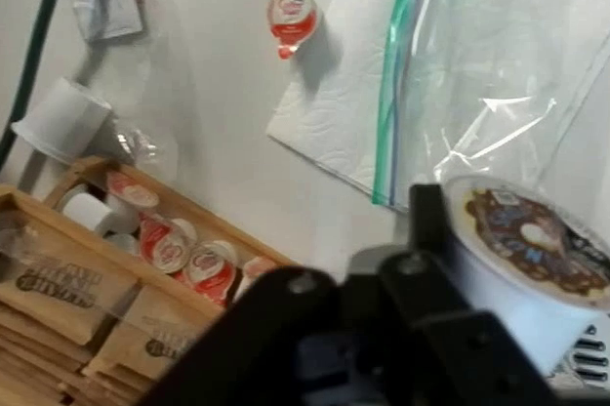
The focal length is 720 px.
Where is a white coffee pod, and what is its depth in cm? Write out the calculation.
Location: (62, 120)
Opposite edges: (39, 151), (83, 87)
Span in pixels = √((83 − 39)² + (151 − 87)²) = 78 px
Physical span ≈ 5.0 cm
Depth = focal length × physical span ÷ span in pixels = 720 × 5.0 ÷ 78 = 46.2 cm
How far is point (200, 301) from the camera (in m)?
0.382
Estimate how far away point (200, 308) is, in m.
0.378
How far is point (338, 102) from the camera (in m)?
0.498
